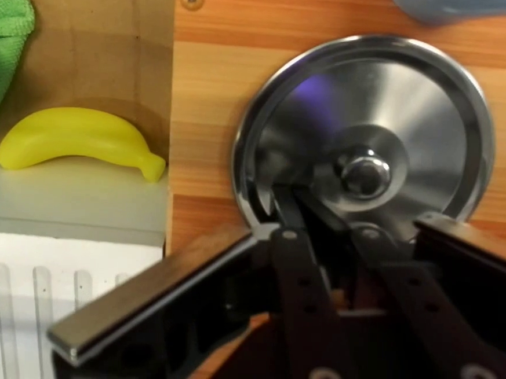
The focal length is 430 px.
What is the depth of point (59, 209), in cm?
21.0
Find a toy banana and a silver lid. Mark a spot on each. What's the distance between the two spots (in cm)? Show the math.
Toy banana: pixel (72, 136), depth ≈ 25.3 cm
Silver lid: pixel (421, 119), depth ≈ 15.8 cm
Difference across the image ≈ 16.4 cm
Depth difference = 25.3 − 15.8 = 9.5 cm
Total distance = √(difference across the image² + depth difference²) = √(16.4² + 9.5²) = 19.0 cm
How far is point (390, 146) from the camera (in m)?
0.163
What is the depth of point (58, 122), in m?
0.252
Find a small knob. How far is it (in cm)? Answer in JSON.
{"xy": [367, 176], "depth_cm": 16.5}
